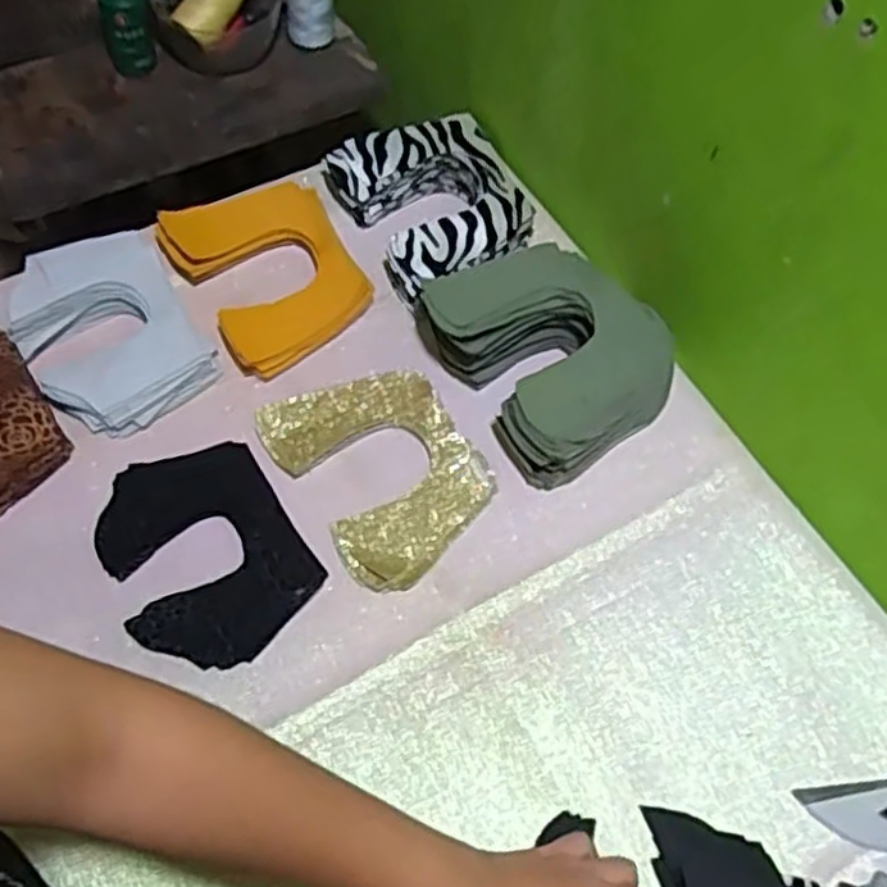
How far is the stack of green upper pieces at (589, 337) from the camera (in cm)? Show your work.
Edge pixels: (436, 280), (580, 476)
True size ≈ 18.5 cm
Size in pixels = √((580 - 436)² + (476 - 280)²) = 243 px
Focal length ≈ 870 px
Distance from the camera = focal length × true size / size in pixels = 870 × 18.5 / 243 = 66.2 cm
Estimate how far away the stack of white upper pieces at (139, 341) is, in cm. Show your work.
Edge pixels: (49, 251), (151, 425)
True size ≈ 15.5 cm
Size in pixels = √((151 - 49)² + (425 - 251)²) = 202 px
Distance from the camera = focal length × true size / size in pixels = 870 × 15.5 / 202 = 66.8 cm
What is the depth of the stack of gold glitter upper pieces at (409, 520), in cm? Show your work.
Edge pixels: (280, 400), (411, 588)
True size ≈ 17.0 cm
Size in pixels = √((411 - 280)² + (588 - 400)²) = 229 px
Distance from the camera = focal length × true size / size in pixels = 870 × 17.0 / 229 = 64.6 cm
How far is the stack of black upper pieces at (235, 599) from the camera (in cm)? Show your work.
Edge pixels: (133, 463), (257, 656)
True size ≈ 15.9 cm
Size in pixels = √((257 - 133)² + (656 - 463)²) = 229 px
Distance from the camera = focal length × true size / size in pixels = 870 × 15.9 / 229 = 60.4 cm
